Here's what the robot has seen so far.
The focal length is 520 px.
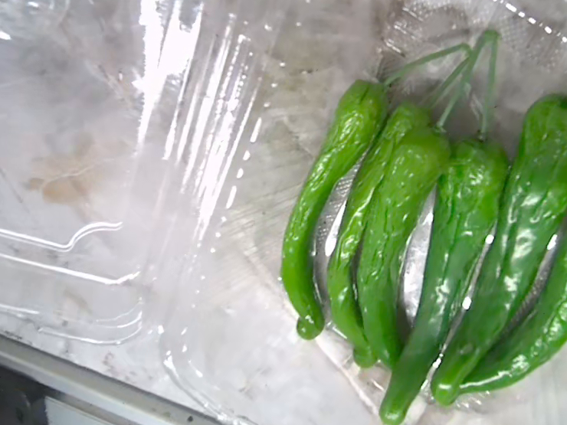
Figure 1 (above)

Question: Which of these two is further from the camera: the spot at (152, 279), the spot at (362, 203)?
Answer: spot at (152, 279)

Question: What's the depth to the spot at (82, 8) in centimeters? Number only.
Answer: 23.5

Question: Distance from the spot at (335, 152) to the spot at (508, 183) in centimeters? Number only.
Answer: 6.0

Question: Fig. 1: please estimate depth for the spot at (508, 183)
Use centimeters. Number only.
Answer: 15.3

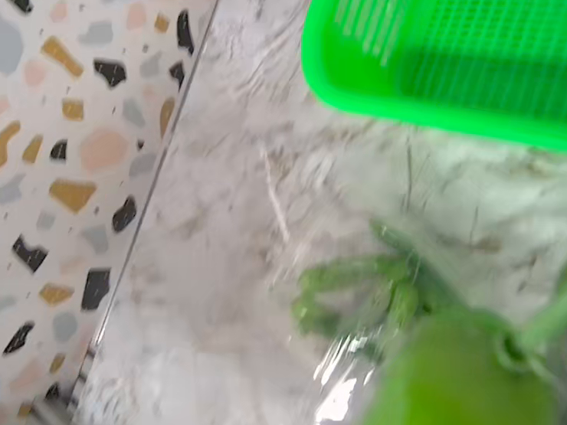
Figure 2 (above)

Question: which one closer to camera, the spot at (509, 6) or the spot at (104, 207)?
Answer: spot at (509, 6)

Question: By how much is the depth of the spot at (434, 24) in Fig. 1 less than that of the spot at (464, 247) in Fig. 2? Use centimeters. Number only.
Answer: 21.3

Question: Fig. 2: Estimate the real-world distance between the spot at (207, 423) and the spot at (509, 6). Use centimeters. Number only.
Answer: 44.4

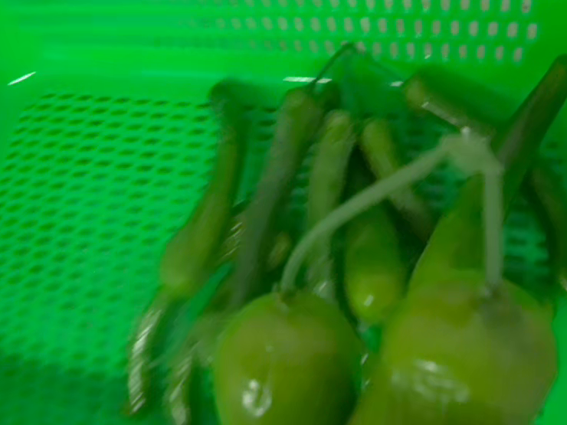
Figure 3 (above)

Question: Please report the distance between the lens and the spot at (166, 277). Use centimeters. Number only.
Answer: 19.0

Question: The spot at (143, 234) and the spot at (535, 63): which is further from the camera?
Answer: spot at (143, 234)

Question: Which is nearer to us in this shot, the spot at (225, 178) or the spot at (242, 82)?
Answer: spot at (225, 178)

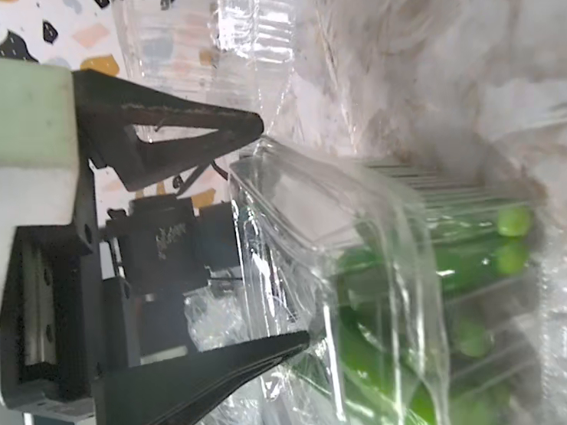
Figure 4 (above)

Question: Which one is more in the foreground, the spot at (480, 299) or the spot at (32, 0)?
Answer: spot at (480, 299)

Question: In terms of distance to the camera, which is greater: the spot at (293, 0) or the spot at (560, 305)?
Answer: spot at (293, 0)

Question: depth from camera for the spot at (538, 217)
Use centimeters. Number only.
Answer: 14.5

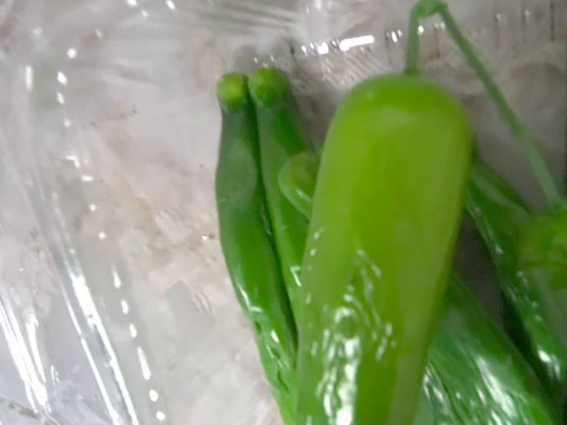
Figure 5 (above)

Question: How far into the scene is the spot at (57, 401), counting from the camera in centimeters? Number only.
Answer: 23.7

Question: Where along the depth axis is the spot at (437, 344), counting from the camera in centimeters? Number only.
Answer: 11.5

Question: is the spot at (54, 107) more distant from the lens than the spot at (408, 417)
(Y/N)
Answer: Y

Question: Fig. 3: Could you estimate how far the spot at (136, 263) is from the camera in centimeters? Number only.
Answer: 25.3

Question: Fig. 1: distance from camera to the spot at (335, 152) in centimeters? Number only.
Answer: 18.3

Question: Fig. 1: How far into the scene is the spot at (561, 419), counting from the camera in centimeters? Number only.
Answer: 18.2

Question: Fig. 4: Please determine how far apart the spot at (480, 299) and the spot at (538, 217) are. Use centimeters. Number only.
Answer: 2.9

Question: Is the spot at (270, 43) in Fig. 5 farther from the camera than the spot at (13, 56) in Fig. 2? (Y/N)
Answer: N

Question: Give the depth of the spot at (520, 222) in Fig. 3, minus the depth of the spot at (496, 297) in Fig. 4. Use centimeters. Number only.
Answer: 4.3

